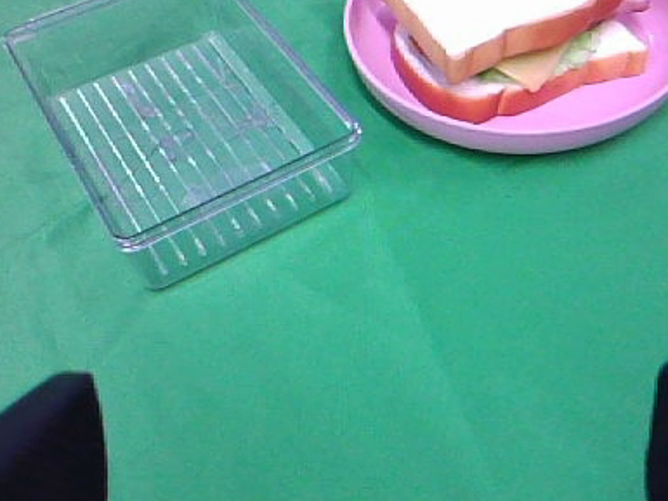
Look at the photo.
Ignoring sideways offset, the sandwich @ (514, 18) is ahead of the fingertips along the tool axis by 0.378 metres.
Horizontally, the sandwich @ (514, 18) is offset from the gripper to the right.
